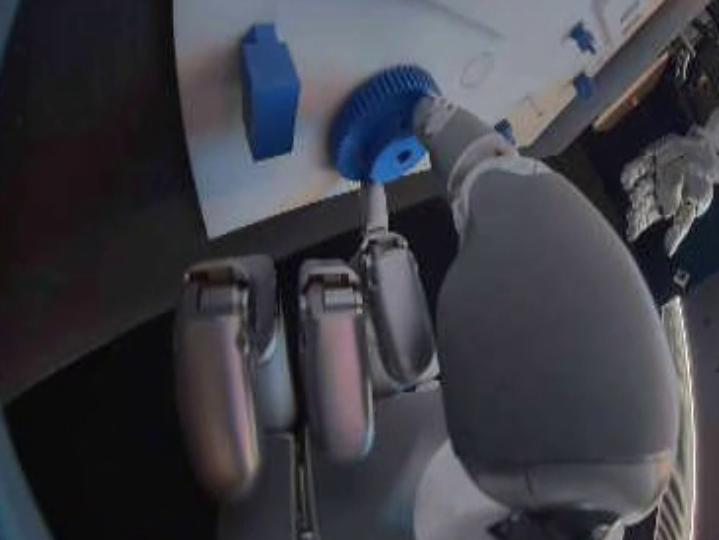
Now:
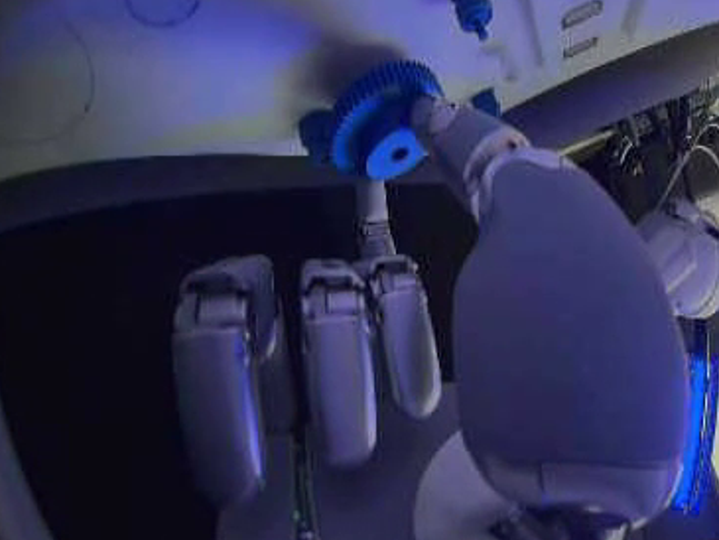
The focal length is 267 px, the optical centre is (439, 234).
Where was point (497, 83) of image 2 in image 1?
[587, 63]
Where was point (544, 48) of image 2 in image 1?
[613, 32]
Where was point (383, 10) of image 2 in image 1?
[544, 51]
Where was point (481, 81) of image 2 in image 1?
[579, 66]
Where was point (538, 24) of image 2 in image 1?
[610, 24]
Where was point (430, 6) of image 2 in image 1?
[562, 40]
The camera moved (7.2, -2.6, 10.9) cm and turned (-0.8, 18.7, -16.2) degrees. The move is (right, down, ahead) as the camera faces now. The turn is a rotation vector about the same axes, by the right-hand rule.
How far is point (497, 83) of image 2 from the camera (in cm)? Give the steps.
Match in image 1: (587, 63)
Lens distortion: too large to triangulate
Estimated depth ≈ 19.1 cm
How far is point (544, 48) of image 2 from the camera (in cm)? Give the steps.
Match in image 1: (613, 32)
Lens distortion: too large to triangulate
Estimated depth ≈ 14.6 cm
